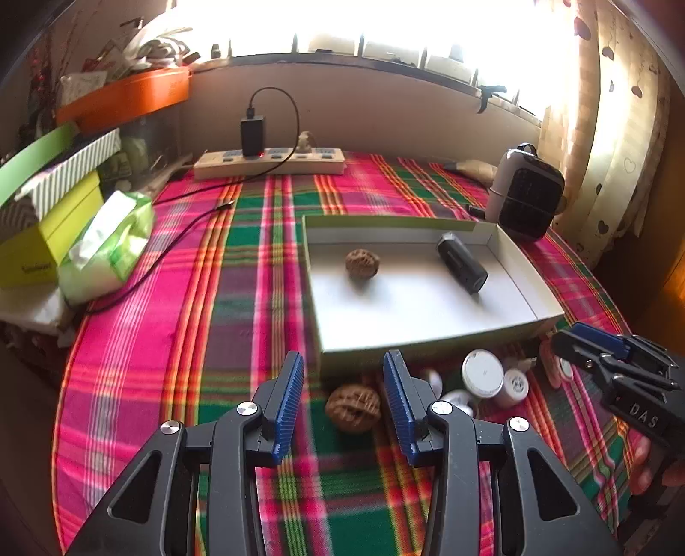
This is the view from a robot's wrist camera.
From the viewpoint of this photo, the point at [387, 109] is 47.2 cm away.
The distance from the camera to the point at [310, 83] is 42.1 cm.
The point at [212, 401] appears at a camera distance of 15.0 cm.
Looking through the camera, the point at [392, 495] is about 12.2 cm away.
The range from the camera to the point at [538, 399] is 16.9 cm.
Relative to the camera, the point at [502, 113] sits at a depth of 46.3 cm.
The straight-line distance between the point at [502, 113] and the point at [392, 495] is 76.4 cm.
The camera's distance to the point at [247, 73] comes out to 38.1 cm.
